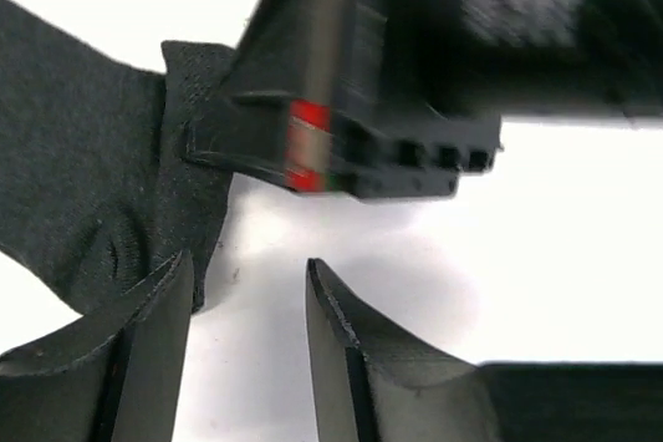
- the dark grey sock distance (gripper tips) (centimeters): 10.6
